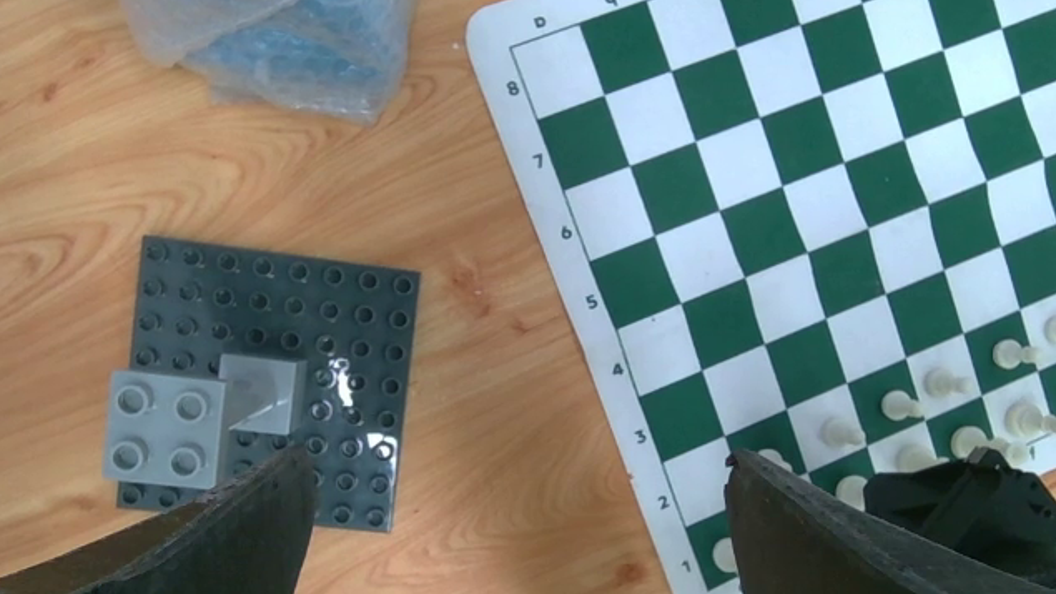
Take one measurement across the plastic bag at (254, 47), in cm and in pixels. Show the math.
True size ≈ 11.0 cm
Edge pixels: (140, 47), (406, 47)
Size in the image = 406 - 140 = 266 px
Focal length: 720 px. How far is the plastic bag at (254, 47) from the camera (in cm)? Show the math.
Distance from the camera = focal length · true size / size in the image = 720 · 11.0 / 266 = 29.8 cm
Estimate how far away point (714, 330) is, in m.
0.374
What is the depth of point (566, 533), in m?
0.372
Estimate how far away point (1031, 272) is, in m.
0.397
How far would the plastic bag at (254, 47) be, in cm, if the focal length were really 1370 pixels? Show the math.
Distance from the camera = focal length · true size / size in the image = 1370 · 11.0 / 266 = 56.7 cm
